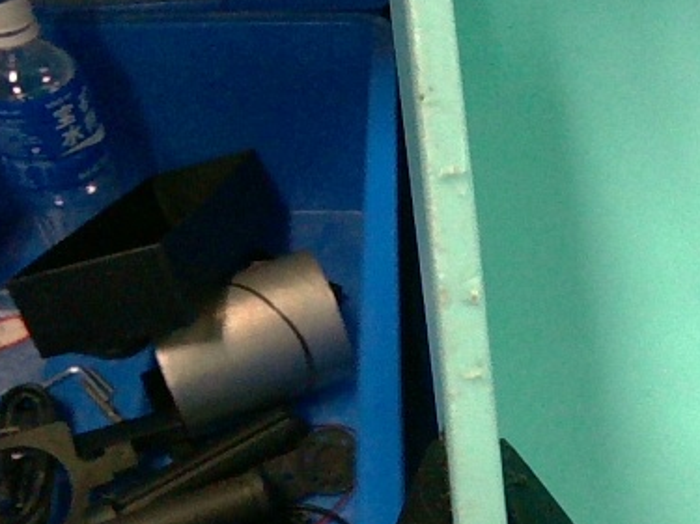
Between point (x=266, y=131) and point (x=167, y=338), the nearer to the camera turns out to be point (x=167, y=338).
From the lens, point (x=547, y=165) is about 7 inches away.
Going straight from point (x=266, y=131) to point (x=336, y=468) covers 10 inches.
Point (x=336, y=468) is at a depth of 15 inches.
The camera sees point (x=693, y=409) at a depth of 6 inches.
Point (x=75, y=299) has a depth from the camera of 15 inches.
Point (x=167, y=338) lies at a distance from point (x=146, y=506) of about 3 inches.
